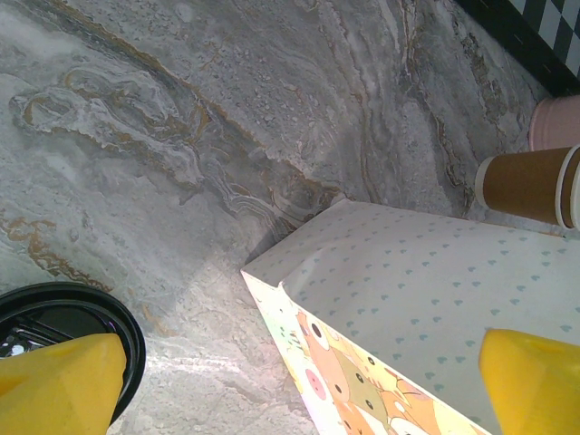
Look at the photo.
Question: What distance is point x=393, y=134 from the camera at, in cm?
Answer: The distance from the camera to point x=393, y=134 is 33.1 centimetres.

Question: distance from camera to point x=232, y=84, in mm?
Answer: Relative to the camera, point x=232, y=84 sits at a depth of 238 millimetres.

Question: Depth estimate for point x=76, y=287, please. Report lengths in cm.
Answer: The camera is separated from point x=76, y=287 by 18.0 centimetres.

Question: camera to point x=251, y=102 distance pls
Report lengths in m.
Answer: The estimated depth of point x=251, y=102 from the camera is 0.247 metres.

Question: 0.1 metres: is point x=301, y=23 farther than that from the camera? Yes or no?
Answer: yes

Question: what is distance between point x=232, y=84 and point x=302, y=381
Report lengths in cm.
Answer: A straight line from point x=232, y=84 to point x=302, y=381 would be 22.5 centimetres long.

